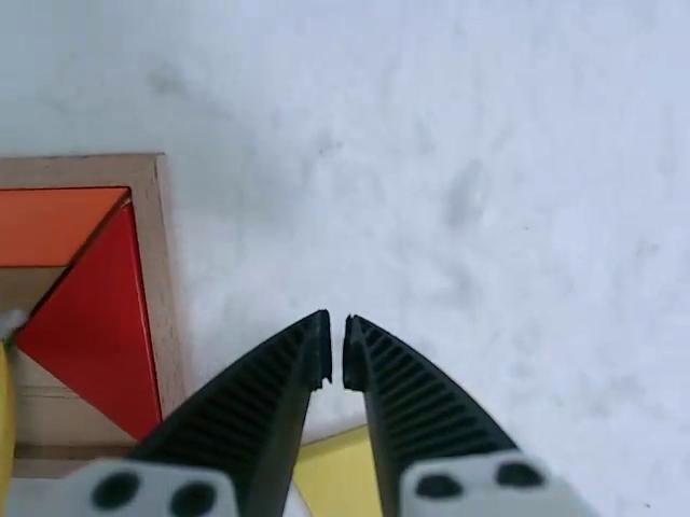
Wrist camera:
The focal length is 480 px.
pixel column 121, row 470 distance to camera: 7.6 centimeters
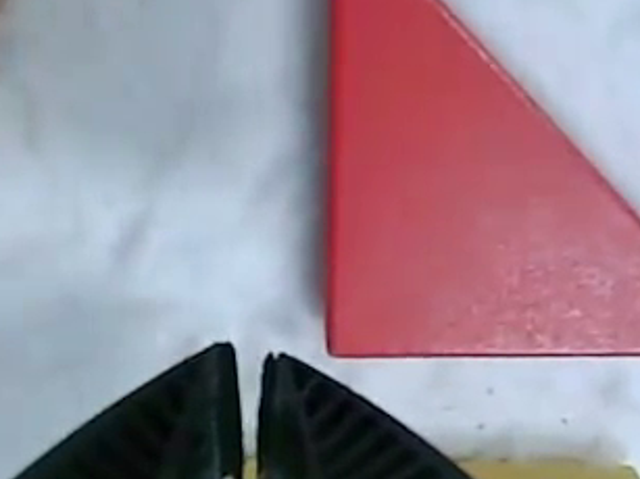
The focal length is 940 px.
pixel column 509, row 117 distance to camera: 13.2 centimeters
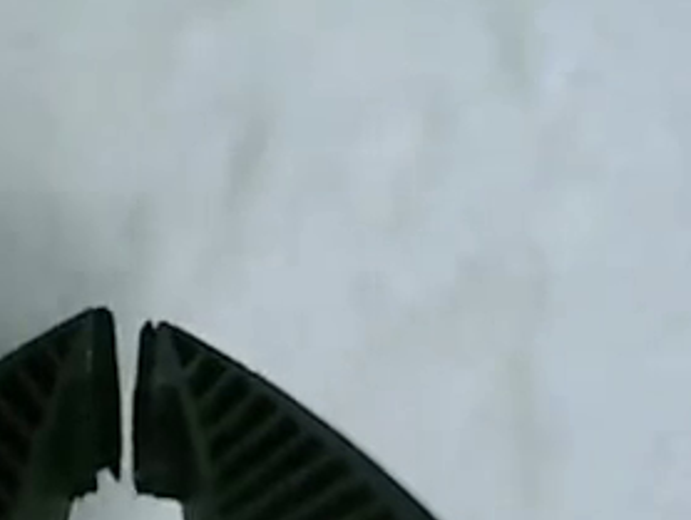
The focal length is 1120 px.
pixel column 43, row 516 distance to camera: 10.5 centimeters
